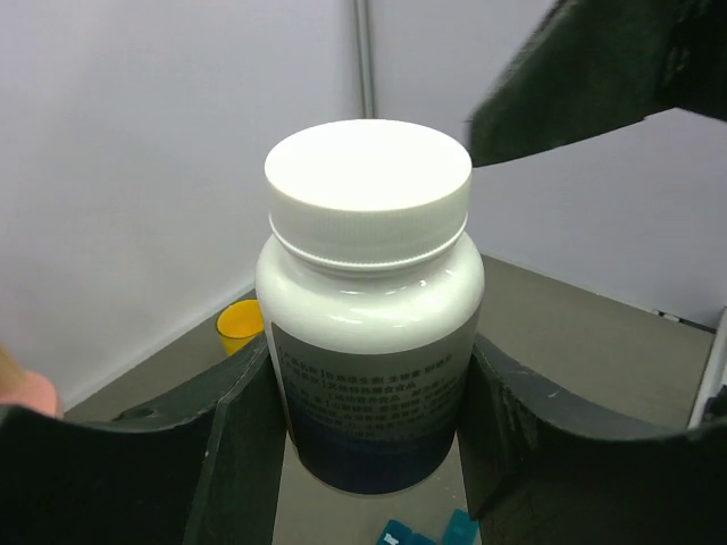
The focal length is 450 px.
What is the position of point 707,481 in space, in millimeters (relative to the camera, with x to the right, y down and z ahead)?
(30, 19, 40)

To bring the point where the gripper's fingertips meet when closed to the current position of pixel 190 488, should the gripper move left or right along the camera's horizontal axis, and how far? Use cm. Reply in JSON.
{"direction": "left", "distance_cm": 2.6}

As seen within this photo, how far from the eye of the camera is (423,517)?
49.8cm

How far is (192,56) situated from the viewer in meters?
0.664

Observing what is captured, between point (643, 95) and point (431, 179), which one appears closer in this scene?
point (431, 179)

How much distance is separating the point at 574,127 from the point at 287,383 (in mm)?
101

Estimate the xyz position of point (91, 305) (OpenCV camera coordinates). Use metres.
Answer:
(-0.426, 0.050, 0.674)

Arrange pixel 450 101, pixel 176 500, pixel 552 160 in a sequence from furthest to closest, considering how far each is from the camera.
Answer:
pixel 450 101 → pixel 552 160 → pixel 176 500

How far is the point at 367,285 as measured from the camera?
0.262ft

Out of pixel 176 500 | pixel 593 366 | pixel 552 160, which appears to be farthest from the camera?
pixel 552 160

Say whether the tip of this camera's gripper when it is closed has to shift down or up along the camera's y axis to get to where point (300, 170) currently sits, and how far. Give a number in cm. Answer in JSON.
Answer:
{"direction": "up", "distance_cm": 3.7}

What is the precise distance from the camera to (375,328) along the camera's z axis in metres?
0.080

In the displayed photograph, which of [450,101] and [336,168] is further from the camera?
[450,101]

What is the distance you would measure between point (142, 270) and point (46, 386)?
0.308m

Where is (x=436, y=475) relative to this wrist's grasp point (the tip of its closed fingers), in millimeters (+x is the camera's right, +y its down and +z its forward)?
(81, 226, 387)

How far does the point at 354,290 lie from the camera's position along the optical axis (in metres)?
0.081

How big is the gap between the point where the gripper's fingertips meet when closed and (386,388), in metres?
0.061

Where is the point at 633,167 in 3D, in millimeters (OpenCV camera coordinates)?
(416, -167, 694)

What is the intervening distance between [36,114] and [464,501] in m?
0.698

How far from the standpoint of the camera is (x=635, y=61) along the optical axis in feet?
0.387

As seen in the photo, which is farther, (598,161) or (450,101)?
(450,101)

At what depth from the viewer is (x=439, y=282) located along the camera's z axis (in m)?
0.085

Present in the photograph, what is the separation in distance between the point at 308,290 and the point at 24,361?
0.739m

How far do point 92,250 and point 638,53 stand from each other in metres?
0.717

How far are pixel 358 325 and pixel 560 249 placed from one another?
0.855 meters

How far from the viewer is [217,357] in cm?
72.3

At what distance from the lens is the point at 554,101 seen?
11.4cm
